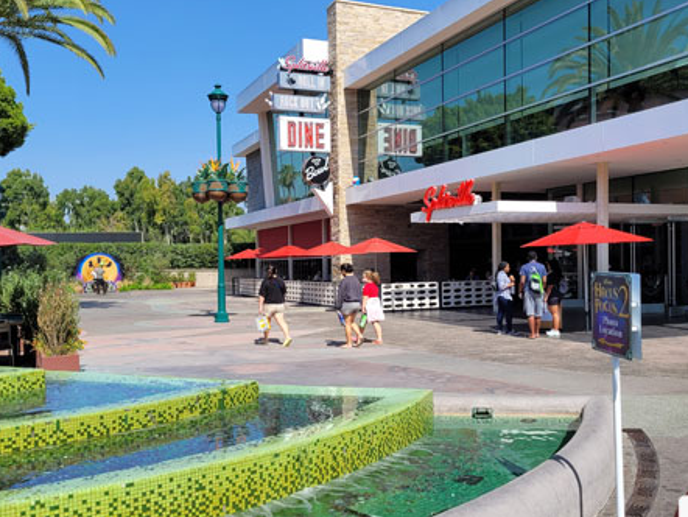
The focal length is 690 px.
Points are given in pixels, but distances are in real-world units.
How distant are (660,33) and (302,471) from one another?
13701mm

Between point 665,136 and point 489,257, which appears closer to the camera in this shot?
point 665,136

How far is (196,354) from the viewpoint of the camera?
13216 millimetres

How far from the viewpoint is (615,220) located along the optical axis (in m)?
18.2

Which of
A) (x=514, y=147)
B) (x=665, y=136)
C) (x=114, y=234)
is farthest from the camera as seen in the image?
(x=114, y=234)

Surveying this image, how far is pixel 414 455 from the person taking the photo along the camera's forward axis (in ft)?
20.4

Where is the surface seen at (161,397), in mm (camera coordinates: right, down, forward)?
(-1804, 1375, 6836)

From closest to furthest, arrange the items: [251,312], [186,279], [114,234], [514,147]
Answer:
1. [514,147]
2. [251,312]
3. [186,279]
4. [114,234]

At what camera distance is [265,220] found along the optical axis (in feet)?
125

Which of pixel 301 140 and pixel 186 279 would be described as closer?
pixel 301 140

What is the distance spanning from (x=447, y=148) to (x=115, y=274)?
30.9 meters

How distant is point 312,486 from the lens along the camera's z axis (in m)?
5.26

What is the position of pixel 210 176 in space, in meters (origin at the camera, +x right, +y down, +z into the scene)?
(-3.98, -2.44, 20.85)

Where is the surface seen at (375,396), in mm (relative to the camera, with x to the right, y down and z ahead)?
(345, 1487, 7469)

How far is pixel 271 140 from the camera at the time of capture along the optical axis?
38987 millimetres

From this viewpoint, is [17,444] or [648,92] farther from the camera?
[648,92]

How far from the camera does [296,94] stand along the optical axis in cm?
3041

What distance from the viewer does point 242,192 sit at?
69.0 feet

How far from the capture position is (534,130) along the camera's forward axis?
19.0m

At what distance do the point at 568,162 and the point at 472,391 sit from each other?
10374 mm

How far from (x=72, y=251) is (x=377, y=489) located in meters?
45.4

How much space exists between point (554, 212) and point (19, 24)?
48.6ft

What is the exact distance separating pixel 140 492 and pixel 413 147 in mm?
22256
